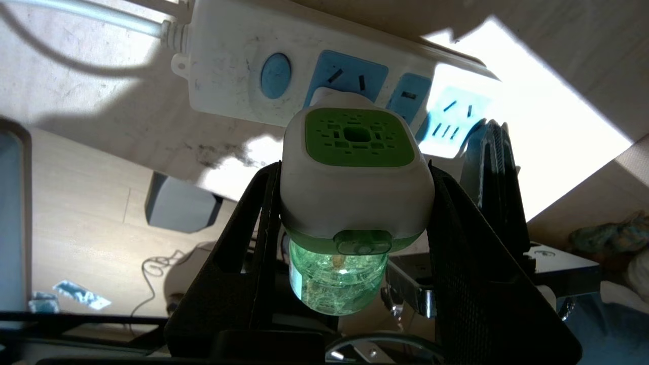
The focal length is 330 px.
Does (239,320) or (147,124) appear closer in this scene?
(239,320)

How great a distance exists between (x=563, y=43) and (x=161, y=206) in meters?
1.02

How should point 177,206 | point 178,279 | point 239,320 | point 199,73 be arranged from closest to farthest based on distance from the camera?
point 239,320 → point 199,73 → point 177,206 → point 178,279

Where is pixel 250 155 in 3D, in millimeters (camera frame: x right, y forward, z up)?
(-52, 225, 20)

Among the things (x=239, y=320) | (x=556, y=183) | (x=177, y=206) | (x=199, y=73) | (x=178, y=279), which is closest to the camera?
(x=239, y=320)

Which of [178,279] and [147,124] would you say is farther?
[178,279]

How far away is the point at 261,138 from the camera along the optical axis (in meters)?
0.22

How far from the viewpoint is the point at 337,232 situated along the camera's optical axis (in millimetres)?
86

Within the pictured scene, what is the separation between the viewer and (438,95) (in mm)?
186

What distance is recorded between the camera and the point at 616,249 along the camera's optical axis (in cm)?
130.2

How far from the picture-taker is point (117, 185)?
3.991ft

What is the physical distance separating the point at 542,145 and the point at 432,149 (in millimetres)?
110

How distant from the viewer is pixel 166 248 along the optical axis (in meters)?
1.44

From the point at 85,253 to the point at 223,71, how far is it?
1.66 m

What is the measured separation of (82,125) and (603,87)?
0.34 metres

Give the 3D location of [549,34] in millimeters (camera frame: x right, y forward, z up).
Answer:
(137, 199, 92)

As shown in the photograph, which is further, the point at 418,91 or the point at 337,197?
the point at 418,91

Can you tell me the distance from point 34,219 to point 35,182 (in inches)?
8.27

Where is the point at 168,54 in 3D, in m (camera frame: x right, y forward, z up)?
(-0.086, 0.176, 0.071)

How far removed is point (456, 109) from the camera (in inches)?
7.66

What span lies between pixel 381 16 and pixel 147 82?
0.449 feet

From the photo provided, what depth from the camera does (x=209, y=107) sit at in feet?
0.56

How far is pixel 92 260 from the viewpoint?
57.16 inches
